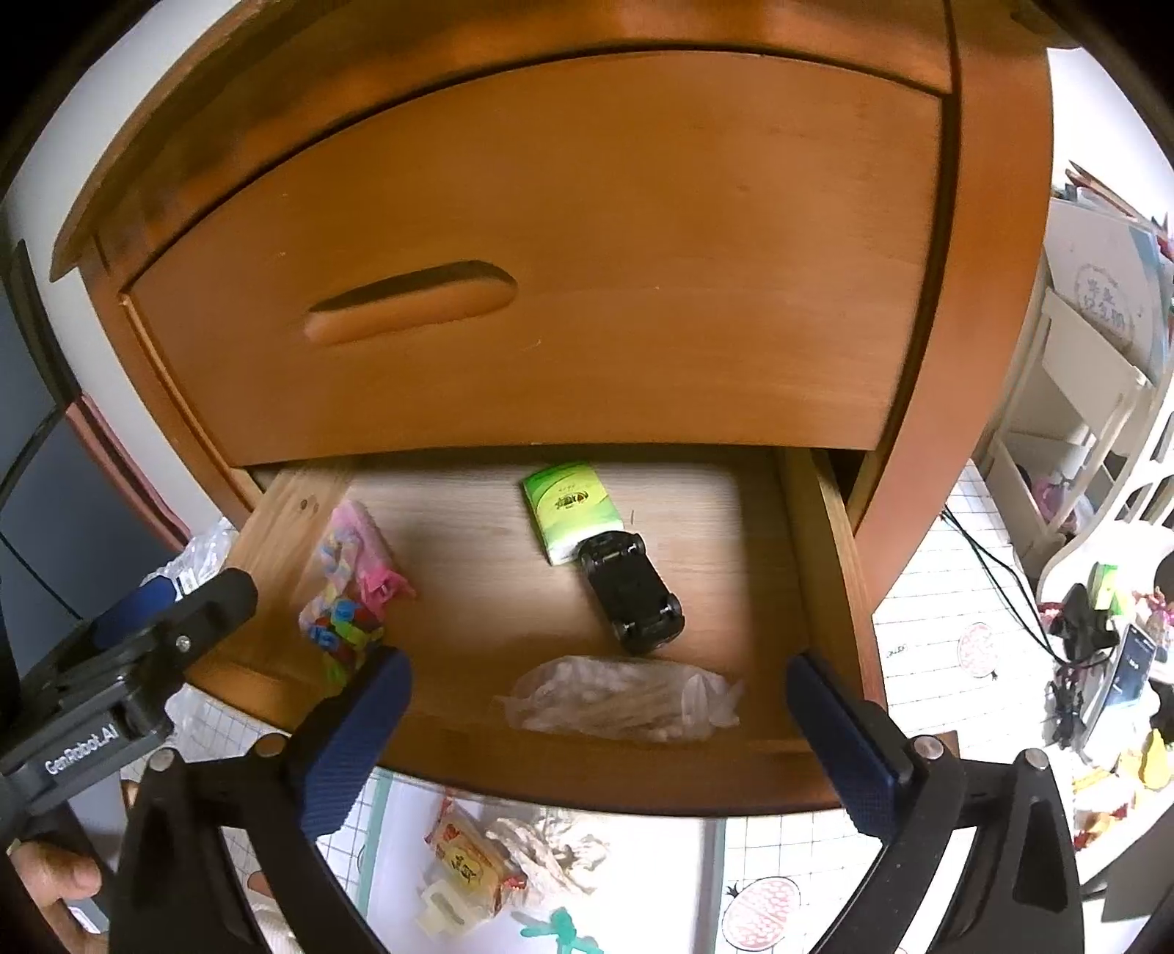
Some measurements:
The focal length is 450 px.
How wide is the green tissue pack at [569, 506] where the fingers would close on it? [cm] 5.0
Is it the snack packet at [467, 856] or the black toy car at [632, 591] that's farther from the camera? snack packet
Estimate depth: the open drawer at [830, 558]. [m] 0.187
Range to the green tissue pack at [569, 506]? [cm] 26.8
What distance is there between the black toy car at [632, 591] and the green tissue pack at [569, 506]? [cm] 7.1
